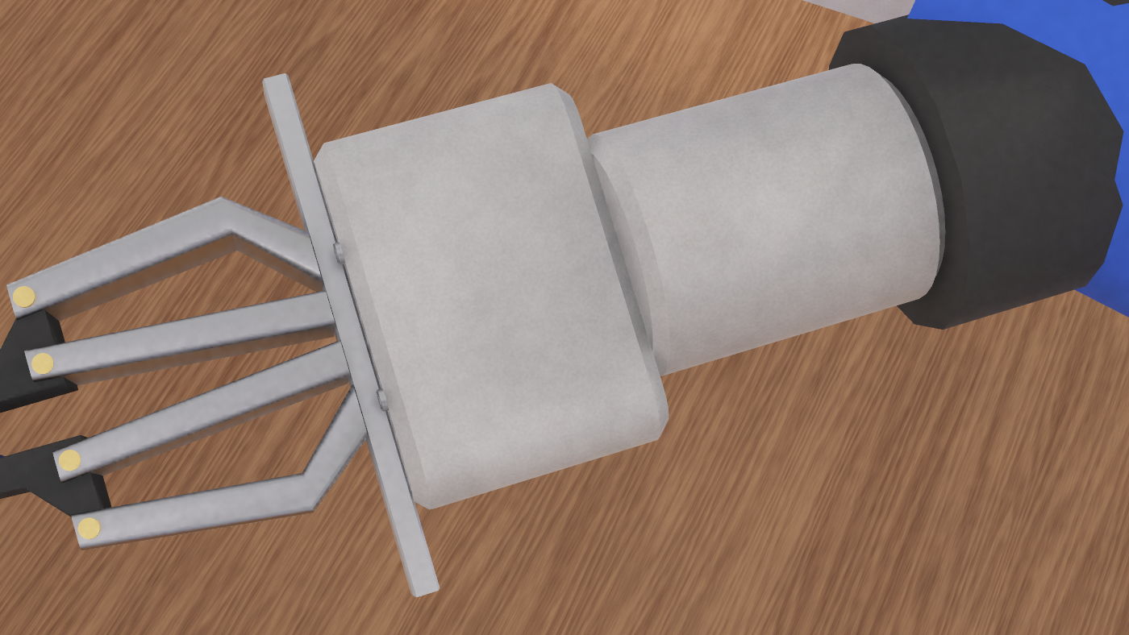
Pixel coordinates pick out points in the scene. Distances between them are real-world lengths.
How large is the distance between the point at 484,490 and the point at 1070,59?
0.536ft

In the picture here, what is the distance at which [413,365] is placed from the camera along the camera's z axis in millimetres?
369

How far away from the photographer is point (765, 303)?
0.377 meters

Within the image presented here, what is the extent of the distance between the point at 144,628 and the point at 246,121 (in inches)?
18.53

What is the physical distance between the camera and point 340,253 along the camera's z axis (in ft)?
1.218

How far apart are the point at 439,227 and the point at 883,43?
0.112 metres

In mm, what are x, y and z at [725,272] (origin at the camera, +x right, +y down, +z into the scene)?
(35, -10, 370)

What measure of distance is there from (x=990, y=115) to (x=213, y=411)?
0.598 ft

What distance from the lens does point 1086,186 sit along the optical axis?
378 millimetres

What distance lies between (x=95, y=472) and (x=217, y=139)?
1122 millimetres

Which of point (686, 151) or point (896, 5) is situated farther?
point (896, 5)

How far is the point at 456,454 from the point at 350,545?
0.894 m

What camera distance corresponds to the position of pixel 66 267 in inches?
14.29

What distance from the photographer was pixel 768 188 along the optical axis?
14.60 inches

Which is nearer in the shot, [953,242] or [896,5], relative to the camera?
[953,242]

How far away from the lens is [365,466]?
127.6cm

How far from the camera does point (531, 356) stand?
0.373 meters

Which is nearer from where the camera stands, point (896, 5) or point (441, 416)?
point (441, 416)

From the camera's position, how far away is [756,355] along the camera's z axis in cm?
132.1

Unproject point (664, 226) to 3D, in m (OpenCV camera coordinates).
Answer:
(0.022, -0.020, 0.366)

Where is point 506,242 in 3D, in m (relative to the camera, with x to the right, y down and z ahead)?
(-0.013, -0.017, 0.376)
